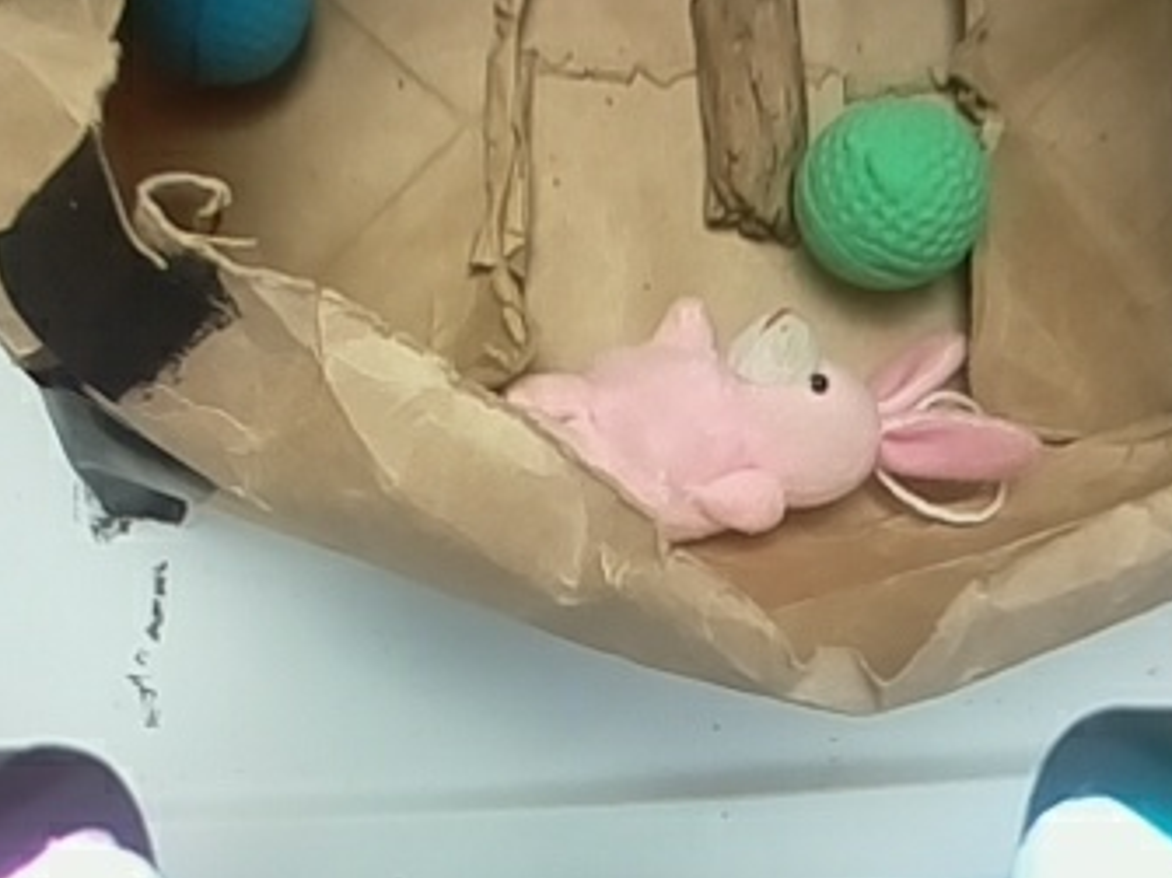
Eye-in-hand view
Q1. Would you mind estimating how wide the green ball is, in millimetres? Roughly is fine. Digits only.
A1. 39

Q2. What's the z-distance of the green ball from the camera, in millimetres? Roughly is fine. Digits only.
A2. 229

